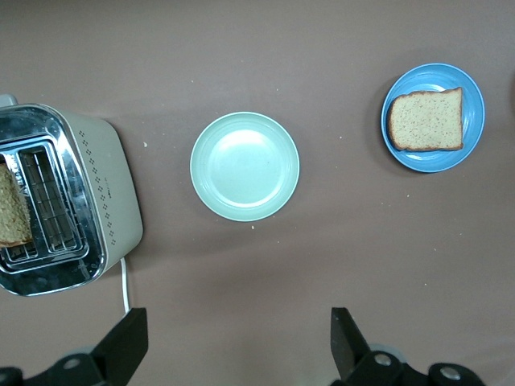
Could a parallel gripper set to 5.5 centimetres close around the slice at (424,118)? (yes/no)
no
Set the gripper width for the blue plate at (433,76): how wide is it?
18.9 centimetres or so.
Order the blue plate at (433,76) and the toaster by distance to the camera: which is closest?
Should be the toaster.
